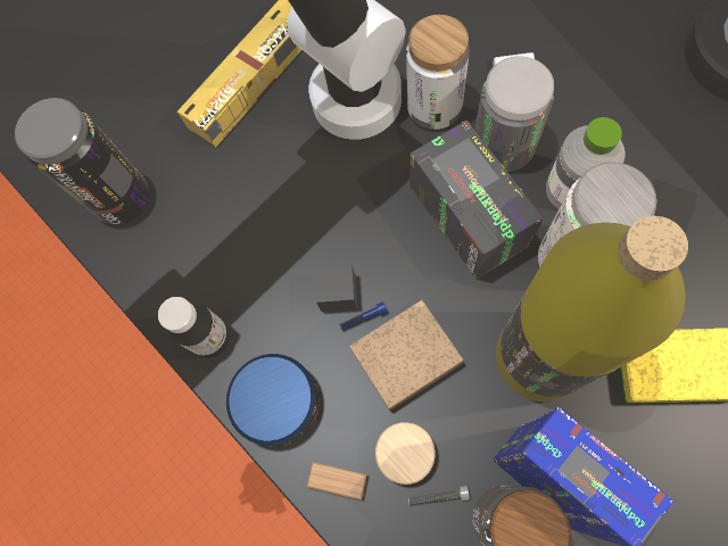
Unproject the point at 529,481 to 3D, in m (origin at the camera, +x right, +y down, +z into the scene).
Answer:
(0.135, 0.171, 0.516)

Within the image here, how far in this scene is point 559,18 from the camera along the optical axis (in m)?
0.73

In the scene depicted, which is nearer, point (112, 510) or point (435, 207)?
point (435, 207)

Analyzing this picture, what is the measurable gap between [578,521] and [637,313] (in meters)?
0.22

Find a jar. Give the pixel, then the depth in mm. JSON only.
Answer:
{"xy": [437, 71], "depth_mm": 599}

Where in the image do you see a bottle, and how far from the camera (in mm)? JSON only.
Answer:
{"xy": [594, 306], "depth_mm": 362}

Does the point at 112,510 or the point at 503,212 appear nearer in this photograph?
the point at 503,212

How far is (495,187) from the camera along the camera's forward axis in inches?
23.29

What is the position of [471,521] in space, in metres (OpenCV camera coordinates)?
(0.098, 0.226, 0.574)

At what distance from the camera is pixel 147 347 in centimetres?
149.9

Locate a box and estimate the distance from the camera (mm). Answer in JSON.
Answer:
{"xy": [584, 479], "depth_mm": 414}

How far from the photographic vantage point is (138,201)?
0.68 m

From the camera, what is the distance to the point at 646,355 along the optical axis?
58.3 centimetres

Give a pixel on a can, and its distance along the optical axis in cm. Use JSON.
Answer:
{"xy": [272, 400], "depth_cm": 58.7}

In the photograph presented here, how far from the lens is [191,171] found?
709 mm

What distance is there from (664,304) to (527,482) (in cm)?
24.1

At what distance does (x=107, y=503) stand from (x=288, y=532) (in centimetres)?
41.1

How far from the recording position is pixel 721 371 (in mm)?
573

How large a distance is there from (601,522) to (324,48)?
45.1 cm

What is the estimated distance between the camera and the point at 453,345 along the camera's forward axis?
1.976ft

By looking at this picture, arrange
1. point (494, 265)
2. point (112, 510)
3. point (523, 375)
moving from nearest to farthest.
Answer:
point (523, 375)
point (494, 265)
point (112, 510)
